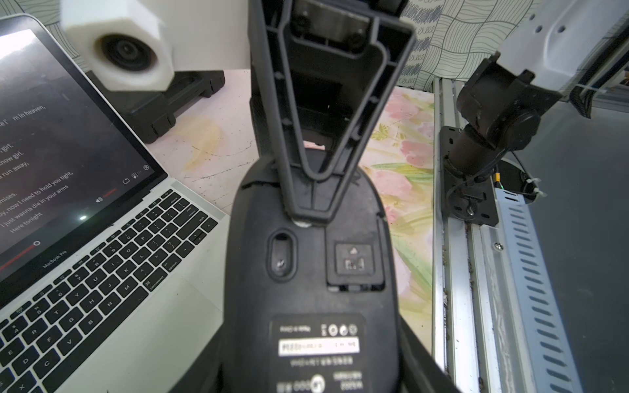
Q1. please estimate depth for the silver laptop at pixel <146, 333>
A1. 8.6in

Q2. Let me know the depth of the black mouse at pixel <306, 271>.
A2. 2.6in

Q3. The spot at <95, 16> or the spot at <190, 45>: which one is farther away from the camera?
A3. the spot at <190, 45>

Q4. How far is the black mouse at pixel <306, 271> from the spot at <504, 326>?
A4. 11.4in

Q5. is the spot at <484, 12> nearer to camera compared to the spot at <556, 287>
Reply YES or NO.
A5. NO

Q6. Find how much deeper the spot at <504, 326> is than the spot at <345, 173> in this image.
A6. 6.3in

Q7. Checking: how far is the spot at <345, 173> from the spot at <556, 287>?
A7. 13.8in

